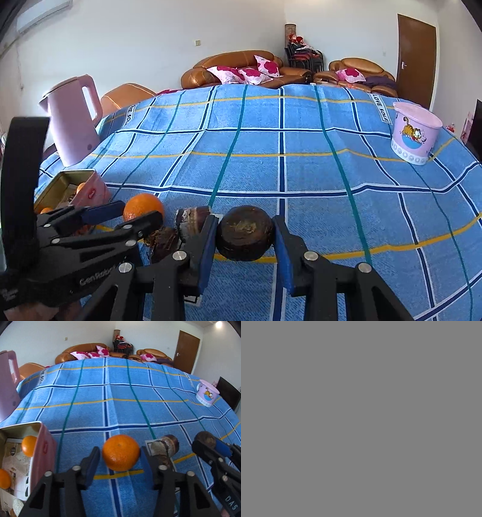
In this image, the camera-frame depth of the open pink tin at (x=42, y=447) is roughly 3.4 in.
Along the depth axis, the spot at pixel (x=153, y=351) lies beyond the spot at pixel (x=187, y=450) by 106.8 in.
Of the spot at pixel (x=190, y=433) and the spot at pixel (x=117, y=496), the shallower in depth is the spot at pixel (x=117, y=496).
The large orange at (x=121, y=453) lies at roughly 4.0 in from the camera.
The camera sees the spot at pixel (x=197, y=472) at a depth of 4.4 in.
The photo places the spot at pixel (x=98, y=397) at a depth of 8.9 in.
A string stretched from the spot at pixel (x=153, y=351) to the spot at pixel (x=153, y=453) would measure 153.6 in.
